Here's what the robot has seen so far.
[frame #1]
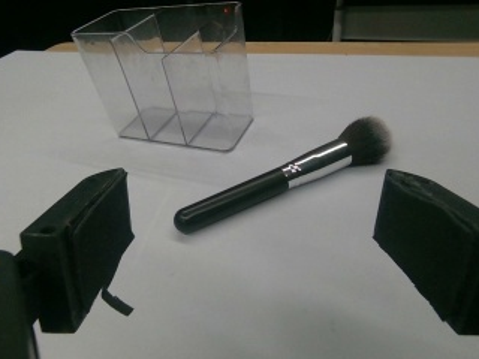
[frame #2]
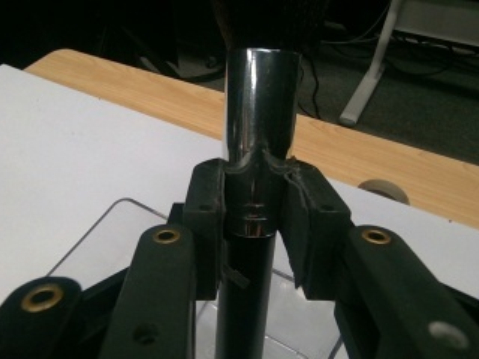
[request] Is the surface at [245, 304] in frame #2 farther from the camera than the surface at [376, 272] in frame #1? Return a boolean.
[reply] false
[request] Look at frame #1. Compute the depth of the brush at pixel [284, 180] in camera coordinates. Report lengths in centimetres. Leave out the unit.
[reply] 22.0
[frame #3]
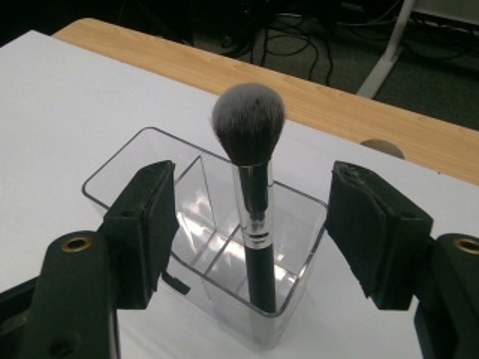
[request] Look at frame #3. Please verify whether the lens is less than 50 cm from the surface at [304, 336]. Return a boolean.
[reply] true
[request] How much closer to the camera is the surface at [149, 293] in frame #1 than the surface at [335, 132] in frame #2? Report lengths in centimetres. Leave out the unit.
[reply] 19.3
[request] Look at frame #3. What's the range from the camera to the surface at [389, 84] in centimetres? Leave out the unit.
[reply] 149.2
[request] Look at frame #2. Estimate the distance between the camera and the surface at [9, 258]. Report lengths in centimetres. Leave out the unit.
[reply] 26.8
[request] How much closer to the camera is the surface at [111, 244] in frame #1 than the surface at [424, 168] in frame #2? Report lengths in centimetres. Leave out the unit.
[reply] 25.7
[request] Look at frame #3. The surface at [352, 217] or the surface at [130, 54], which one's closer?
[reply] surface at [352, 217]
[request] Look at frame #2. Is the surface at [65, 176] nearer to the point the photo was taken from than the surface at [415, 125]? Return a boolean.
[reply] true
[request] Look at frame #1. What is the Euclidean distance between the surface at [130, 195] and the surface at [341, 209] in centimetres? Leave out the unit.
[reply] 15.7
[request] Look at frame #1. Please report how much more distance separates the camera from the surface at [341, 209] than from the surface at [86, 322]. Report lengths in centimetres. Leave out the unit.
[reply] 3.7
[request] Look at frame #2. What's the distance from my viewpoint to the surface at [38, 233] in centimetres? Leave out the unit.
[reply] 28.2
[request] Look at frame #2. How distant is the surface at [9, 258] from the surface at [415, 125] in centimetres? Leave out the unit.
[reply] 149.5
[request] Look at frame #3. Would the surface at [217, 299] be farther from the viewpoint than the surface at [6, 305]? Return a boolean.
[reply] true
